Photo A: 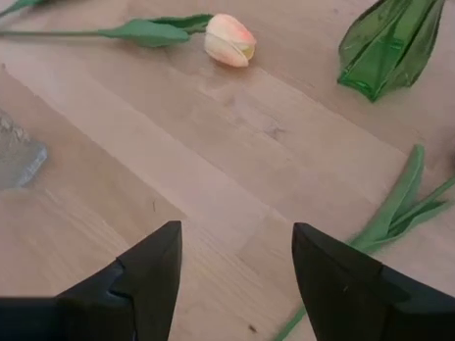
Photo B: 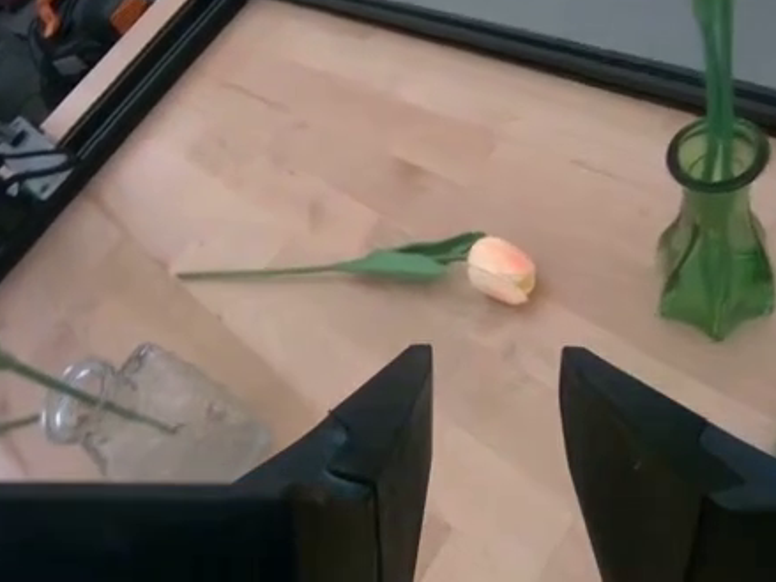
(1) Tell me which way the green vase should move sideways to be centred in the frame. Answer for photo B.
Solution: left
